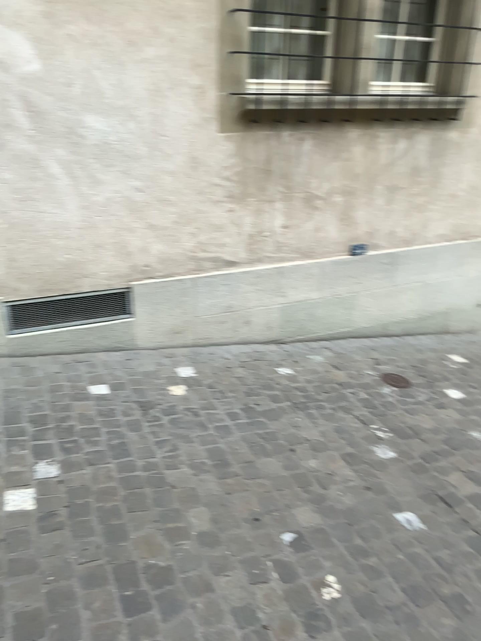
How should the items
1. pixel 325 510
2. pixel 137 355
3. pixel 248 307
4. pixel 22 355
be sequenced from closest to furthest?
pixel 325 510, pixel 22 355, pixel 137 355, pixel 248 307

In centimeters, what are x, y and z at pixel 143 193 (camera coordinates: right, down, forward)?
(-52, -65, 287)

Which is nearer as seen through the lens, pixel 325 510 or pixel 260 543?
pixel 260 543

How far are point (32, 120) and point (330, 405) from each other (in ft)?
6.94

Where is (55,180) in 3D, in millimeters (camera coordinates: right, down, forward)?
(-928, -671, 2670)

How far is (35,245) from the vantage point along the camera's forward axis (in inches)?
109

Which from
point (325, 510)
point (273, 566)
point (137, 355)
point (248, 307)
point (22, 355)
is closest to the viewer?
point (273, 566)

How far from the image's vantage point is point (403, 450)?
2.66 metres

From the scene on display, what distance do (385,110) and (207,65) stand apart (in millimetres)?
1094

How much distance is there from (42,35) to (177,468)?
2.04 metres

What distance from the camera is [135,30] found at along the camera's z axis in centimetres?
259

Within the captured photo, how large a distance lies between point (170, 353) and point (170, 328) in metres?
0.15

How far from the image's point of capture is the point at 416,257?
3705 mm

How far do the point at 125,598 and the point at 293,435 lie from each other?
46.7 inches

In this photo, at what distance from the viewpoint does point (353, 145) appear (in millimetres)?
3285

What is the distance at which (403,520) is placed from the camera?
86.7 inches

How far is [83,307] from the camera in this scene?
2975mm

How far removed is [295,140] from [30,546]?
2.49 m

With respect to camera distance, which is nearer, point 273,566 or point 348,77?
point 273,566

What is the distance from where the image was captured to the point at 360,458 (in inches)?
100

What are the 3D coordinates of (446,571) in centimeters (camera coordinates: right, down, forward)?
(78, 97, 199)

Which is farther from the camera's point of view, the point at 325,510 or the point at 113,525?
the point at 325,510

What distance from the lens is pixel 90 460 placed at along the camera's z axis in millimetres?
2227
